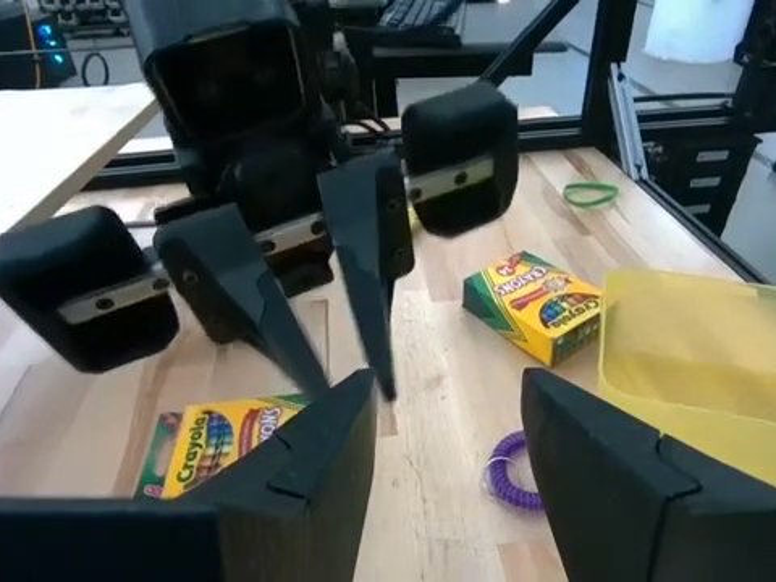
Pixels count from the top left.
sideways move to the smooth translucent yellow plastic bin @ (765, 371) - right by 24.5cm
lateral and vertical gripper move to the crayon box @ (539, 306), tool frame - right by 9.0cm; down by 8.8cm
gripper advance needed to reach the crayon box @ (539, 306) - 27.5cm
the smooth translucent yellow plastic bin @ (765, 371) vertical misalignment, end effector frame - down by 12.0cm
